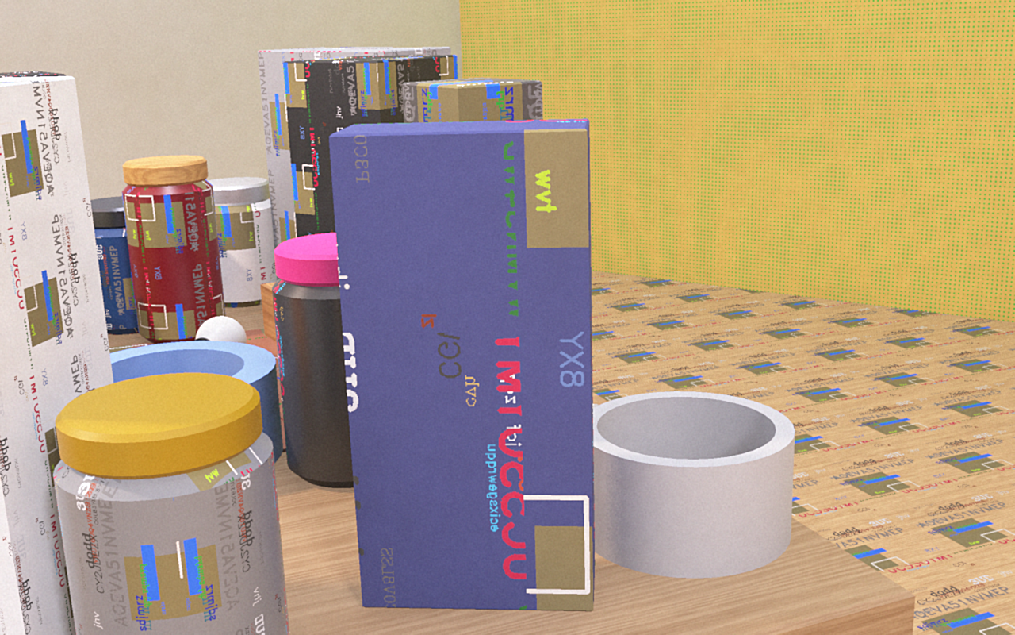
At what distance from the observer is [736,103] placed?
12.709 ft

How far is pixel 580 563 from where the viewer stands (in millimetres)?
427

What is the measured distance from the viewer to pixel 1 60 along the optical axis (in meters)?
2.982

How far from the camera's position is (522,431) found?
1.362 feet

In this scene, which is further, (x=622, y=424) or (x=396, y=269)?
(x=622, y=424)

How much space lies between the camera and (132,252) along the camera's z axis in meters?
0.790

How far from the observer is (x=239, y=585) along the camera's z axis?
14.51 inches

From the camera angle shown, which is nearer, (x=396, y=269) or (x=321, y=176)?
(x=396, y=269)

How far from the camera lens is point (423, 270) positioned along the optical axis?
40.2cm

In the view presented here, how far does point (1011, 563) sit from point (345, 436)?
180.3cm

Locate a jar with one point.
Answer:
(172,246)

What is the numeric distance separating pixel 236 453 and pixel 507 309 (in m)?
0.106

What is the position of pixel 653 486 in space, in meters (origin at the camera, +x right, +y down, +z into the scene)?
(0.058, 0.067, 0.449)

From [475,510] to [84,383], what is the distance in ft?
0.499

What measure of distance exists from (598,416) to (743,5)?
353.3cm

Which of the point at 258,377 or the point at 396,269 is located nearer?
the point at 396,269

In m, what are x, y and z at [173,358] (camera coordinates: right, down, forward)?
(-0.182, 0.022, 0.618)

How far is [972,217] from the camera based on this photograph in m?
3.501
